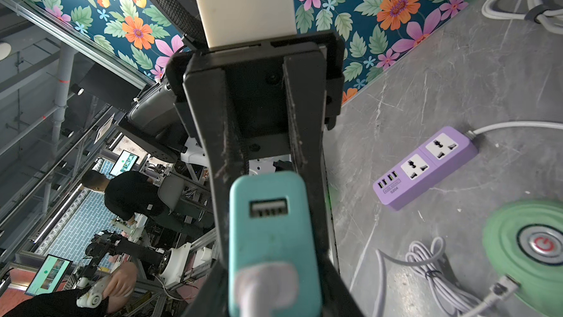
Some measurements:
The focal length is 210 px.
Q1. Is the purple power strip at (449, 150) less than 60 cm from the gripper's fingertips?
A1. Yes

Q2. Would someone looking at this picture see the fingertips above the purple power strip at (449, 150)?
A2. No

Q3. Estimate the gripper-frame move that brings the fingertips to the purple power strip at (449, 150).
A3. 28.3 cm to the right, 8.4 cm down and 22.9 cm forward

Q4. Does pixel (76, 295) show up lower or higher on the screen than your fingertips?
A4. Lower

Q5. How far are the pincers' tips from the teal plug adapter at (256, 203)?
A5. 3.6 cm

